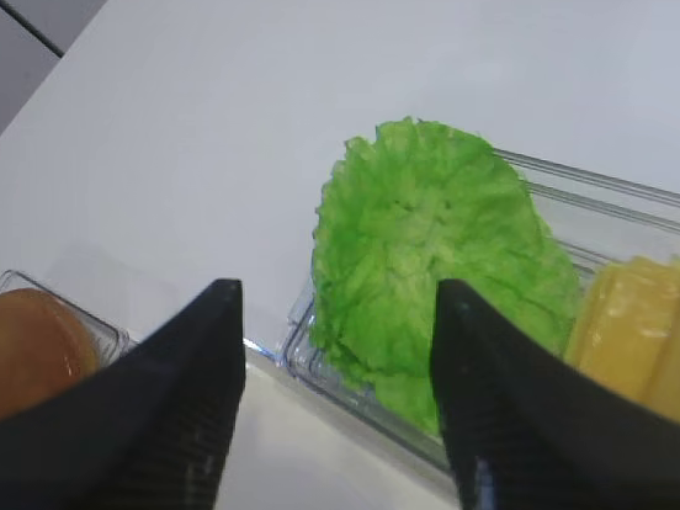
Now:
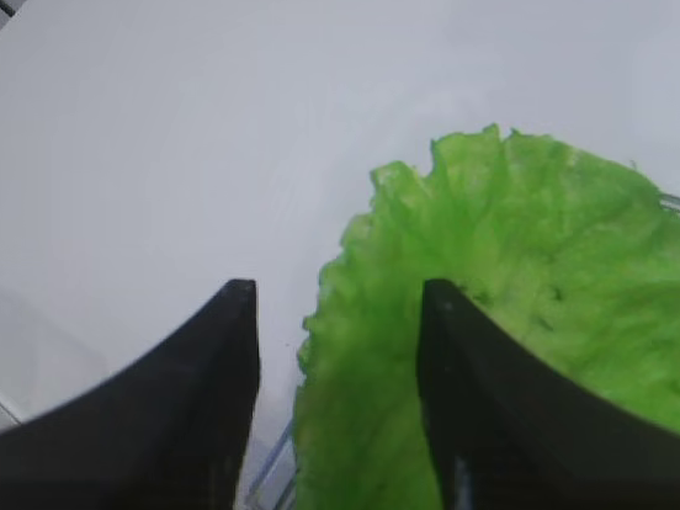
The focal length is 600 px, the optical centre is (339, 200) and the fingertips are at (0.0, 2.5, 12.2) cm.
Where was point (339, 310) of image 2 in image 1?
[331, 204]
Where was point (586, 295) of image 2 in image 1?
[462, 204]
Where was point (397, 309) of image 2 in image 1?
[360, 208]
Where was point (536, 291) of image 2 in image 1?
[436, 203]
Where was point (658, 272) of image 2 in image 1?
[497, 189]
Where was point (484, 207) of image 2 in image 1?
[406, 159]
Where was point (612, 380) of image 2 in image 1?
[478, 248]
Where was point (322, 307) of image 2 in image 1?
[323, 203]
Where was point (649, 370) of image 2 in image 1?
[497, 243]
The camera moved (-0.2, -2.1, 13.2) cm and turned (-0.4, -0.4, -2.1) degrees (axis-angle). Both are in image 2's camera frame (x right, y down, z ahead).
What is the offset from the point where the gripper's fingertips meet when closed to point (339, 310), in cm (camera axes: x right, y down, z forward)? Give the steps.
In image 1: (331, 204)
Lens distortion: small
With the camera's turn undone = (331, 204) rotated by (0.4, 0.4, 2.1) degrees = (335, 200)
Shift in y = 200 - 310 = -110 px
Pixels from centre = 200 - 200 = 0 px
Depth = (focal length * move down - pixels from centre * move ahead) / shift = (600 * (-2.1) - 0 * 13.2) / (-110) = (-1260 - 0) / (-110) = -1260 / (-110) = 11.5 cm
Right of the camera = (x - centre x) * depth / focal length = (339 - 339) * 11.5 / 600 = 0.0 cm
Down from the camera = (y - centre y) * depth / focal length = (310 - 200) * 11.5 / 600 = 2.1 cm
Offset = (right, down, depth) - fingertips = (0.0, 2.1, 11.5) - (0.0, 2.5, 12.2) = (0.0, -0.4, -0.7) cm
Between the fingers? yes
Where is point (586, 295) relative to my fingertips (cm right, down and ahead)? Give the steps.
In image 1: (462, 204)
Lens distortion: small
With the camera's turn undone = (462, 204) rotated by (0.4, 0.4, 2.1) degrees = (466, 204)
Shift in x = 466 - 586 = -120 px
Pixels from centre = 466 - 339 = 127 px
Depth = (focal length * move right - pixels from centre * move ahead) / shift = (600 * (-0.2) - 127 * 13.2) / (-120) = (-120 - 1676.4) / (-120) = -1796.4 / (-120) = 15.0 cm
Right of the camera = (x - centre x) * depth / focal length = (586 - 339) * 15.0 / 600 = 6.2 cm
Down from the camera = (y - centre y) * depth / focal length = (295 - 200) * 15.0 / 600 = 2.4 cm
Offset = (right, down, depth) - fingertips = (6.2, 2.4, 15.0) - (0.0, 2.5, 12.2) = (6.2, -0.1, 2.8) cm
Between the fingers? no
